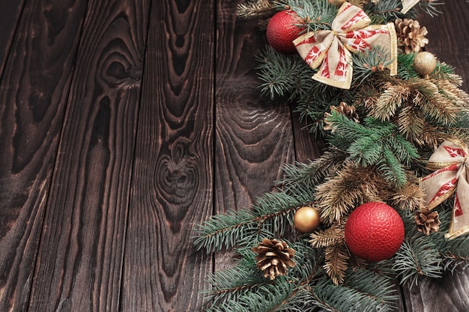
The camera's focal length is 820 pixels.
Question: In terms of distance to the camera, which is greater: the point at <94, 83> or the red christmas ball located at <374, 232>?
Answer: The point at <94, 83>.

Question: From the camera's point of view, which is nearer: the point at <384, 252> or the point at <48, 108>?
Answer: The point at <384, 252>.

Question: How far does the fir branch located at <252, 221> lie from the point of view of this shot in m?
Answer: About 1.193 meters.

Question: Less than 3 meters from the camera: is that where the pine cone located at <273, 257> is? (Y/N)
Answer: Y.

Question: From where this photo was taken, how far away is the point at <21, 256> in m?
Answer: About 1.201 meters.

